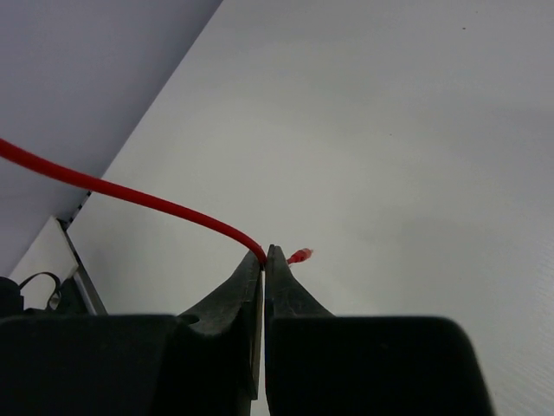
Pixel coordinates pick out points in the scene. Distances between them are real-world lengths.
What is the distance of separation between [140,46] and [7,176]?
1.039 feet

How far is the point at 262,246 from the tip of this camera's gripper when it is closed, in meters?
0.186

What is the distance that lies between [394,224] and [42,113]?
587 mm

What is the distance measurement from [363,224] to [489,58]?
0.561 ft

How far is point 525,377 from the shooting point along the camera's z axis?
19.1cm

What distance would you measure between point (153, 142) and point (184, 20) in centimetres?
26.4

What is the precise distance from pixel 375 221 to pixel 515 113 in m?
0.129

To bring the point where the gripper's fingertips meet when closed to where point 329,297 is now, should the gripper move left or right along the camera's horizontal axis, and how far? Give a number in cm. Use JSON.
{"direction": "right", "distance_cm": 4.6}

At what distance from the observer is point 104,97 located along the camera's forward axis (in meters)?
0.605

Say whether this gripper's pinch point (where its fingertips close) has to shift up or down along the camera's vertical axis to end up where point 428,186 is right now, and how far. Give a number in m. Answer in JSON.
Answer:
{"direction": "up", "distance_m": 0.038}

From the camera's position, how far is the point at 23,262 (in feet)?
2.041

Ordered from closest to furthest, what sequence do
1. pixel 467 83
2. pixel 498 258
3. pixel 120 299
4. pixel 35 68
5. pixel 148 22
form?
pixel 498 258
pixel 467 83
pixel 120 299
pixel 35 68
pixel 148 22

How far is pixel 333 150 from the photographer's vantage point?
332 mm

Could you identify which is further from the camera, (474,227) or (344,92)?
(344,92)

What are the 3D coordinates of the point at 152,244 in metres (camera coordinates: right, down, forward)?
(-0.160, 0.043, 0.434)

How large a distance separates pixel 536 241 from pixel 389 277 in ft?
0.311

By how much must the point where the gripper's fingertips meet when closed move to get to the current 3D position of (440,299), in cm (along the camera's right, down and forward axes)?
(11.5, 4.1, 8.1)

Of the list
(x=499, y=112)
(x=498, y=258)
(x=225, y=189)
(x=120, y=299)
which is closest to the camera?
(x=498, y=258)

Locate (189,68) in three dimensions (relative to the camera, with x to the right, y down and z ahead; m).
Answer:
(-0.151, -0.240, 0.573)

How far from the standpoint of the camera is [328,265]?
0.287m

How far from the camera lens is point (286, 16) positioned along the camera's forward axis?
470 mm

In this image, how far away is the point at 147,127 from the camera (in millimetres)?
571

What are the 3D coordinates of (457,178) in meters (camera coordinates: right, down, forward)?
(0.134, -0.024, 0.256)

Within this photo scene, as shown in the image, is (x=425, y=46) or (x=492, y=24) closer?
(x=492, y=24)

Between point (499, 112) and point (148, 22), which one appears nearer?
point (499, 112)

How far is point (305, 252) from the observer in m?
0.302

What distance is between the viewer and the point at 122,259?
1.505ft
